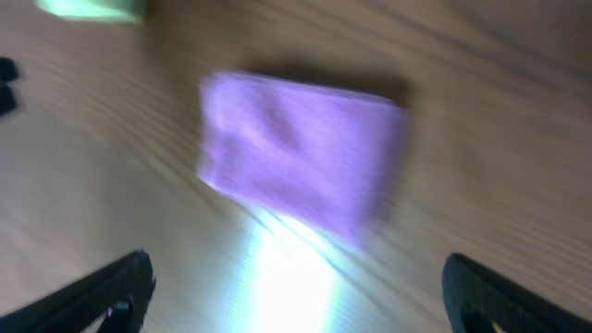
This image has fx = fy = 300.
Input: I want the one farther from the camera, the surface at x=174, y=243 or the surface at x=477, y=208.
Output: the surface at x=174, y=243
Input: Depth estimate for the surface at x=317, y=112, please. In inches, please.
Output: 8.6 inches
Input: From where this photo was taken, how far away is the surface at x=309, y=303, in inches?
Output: 10.6 inches
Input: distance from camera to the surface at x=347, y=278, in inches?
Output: 10.0 inches
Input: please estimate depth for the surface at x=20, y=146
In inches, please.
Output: 17.0 inches
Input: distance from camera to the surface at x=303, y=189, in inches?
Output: 9.3 inches
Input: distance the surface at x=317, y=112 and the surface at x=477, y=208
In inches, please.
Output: 5.2 inches
